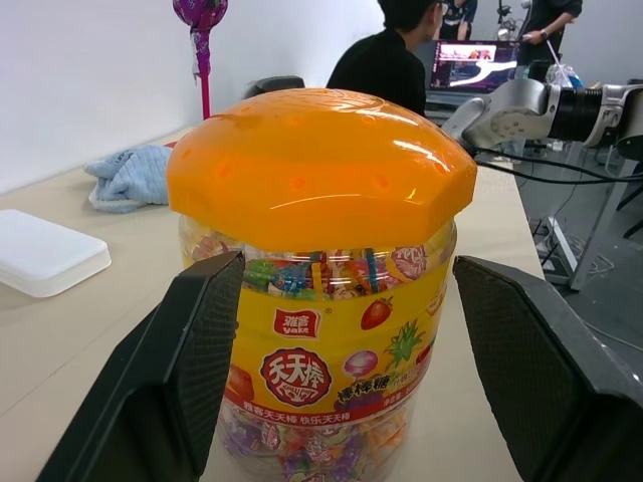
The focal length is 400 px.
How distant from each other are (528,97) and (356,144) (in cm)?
36.3

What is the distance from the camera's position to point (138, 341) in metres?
0.064

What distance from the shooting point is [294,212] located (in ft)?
0.358

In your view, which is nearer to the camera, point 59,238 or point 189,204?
point 189,204

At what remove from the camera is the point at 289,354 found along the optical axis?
0.136m

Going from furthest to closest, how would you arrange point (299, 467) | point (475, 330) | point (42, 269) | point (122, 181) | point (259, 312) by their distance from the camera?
point (122, 181)
point (42, 269)
point (299, 467)
point (259, 312)
point (475, 330)

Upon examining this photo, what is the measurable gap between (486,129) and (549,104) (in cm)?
6.2

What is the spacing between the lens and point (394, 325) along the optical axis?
5.47 inches

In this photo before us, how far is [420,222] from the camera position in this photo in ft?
0.395

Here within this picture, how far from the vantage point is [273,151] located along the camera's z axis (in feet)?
0.388

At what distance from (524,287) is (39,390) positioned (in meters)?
0.330

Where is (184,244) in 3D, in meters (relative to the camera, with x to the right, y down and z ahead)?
(-0.053, 0.001, 0.154)

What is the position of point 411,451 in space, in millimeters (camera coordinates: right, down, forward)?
(55, 127, 240)

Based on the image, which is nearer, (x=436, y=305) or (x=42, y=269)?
(x=436, y=305)

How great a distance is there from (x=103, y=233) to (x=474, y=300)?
49.4cm

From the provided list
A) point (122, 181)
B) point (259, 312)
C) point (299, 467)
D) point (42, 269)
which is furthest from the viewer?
point (122, 181)

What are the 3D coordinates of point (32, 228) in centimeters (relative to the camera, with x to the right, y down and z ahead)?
(-32.1, -1.6, 43.5)

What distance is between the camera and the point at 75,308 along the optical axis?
359 mm

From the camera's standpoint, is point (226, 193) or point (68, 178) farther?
point (68, 178)

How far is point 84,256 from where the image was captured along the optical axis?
0.392m

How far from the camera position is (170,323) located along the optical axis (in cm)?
6.6

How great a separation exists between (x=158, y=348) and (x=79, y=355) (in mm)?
307

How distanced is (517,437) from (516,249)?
0.460 m
